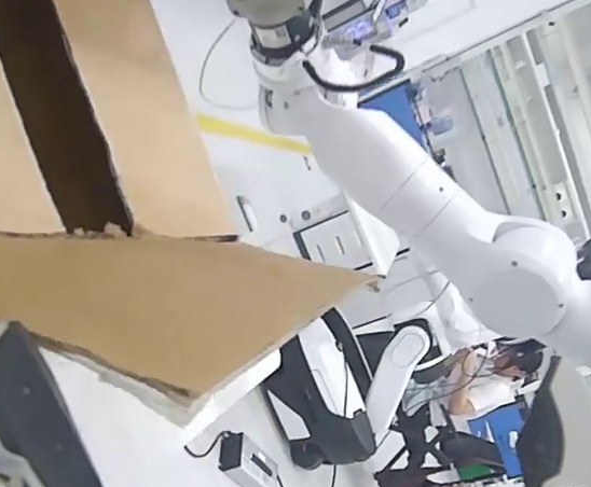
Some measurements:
the point at x=299, y=392 z-depth = 196 centimeters
closer one (the point at x=292, y=417, the point at x=573, y=208) = the point at x=292, y=417
3D distance between the point at x=16, y=196 and the point at x=292, y=417 = 198 centimeters
